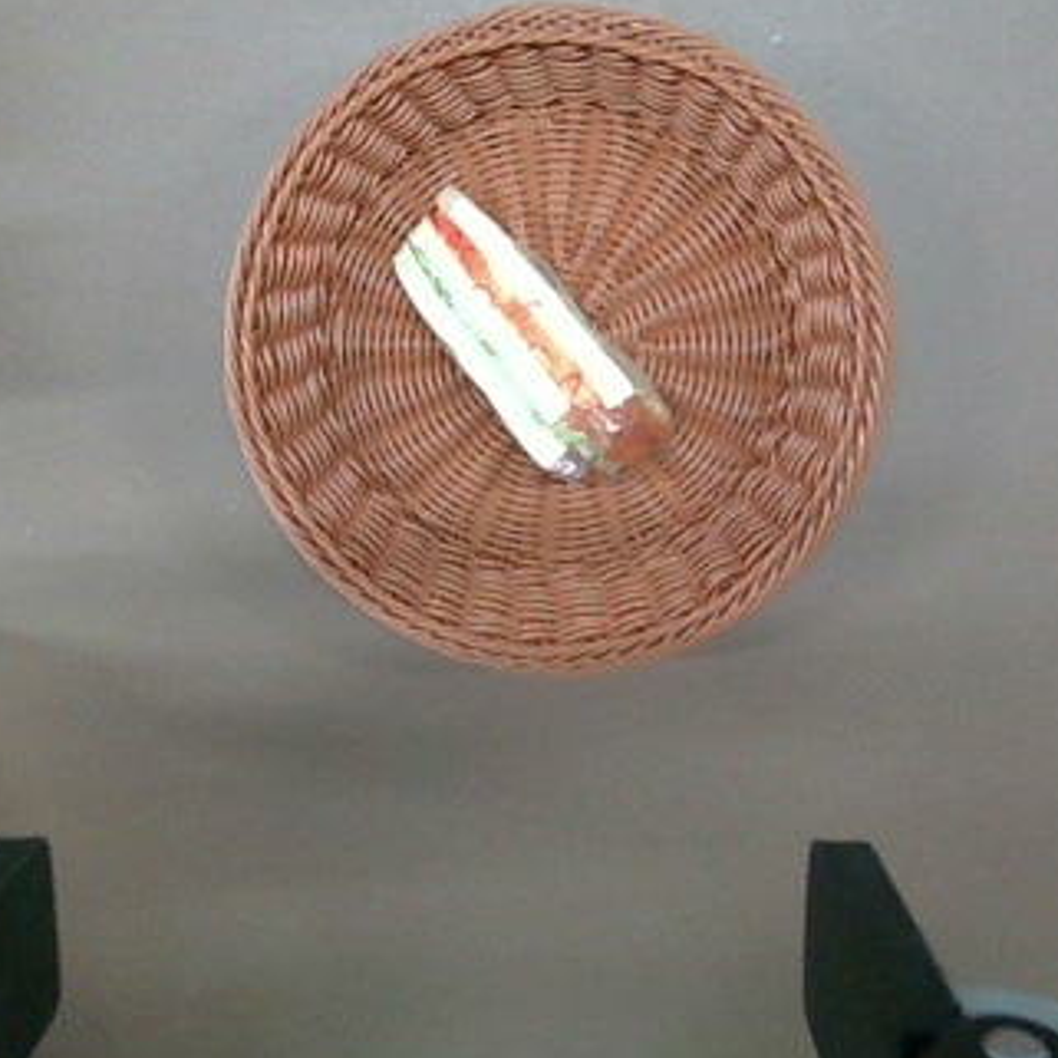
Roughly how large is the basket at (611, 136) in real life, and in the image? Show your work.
Actual size ≈ 29.4 cm
Opposite edges: (558, 4), (558, 670)
Apparent size = 670 - 4 = 666 px
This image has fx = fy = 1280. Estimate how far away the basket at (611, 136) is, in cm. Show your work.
Depth = focal length × actual size / apparent size = 1280 × 29.4 / 666 = 56.5 cm
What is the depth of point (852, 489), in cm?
56.9
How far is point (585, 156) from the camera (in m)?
0.59
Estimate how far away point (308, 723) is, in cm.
65.7
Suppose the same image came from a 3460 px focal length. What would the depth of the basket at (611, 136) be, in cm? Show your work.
Depth = focal length × actual size / apparent size = 3460 × 29.4 / 666 = 152.7 cm
